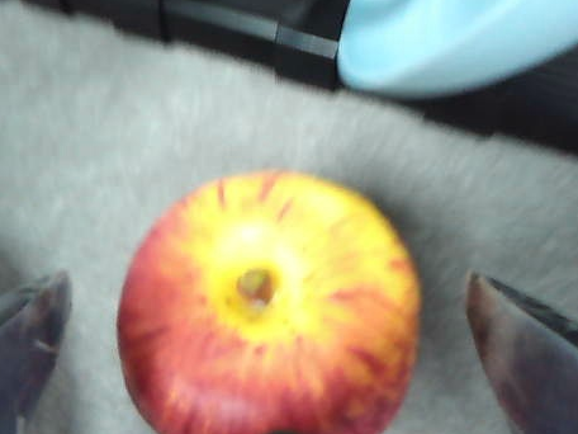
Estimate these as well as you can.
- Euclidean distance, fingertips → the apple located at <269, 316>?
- about 1.7cm
